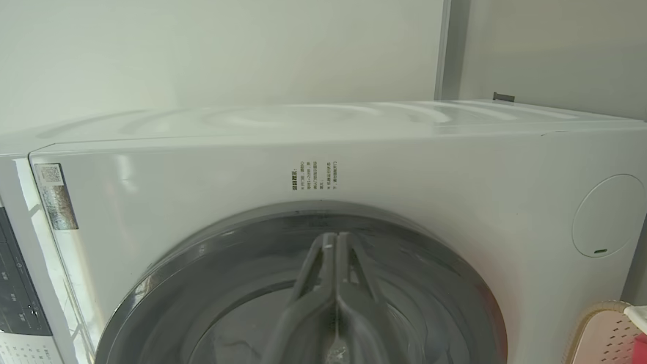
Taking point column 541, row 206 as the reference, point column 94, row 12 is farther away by 0.47 m.
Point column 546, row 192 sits 0.41 m from the camera.
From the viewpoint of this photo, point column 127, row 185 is 0.38 m away.
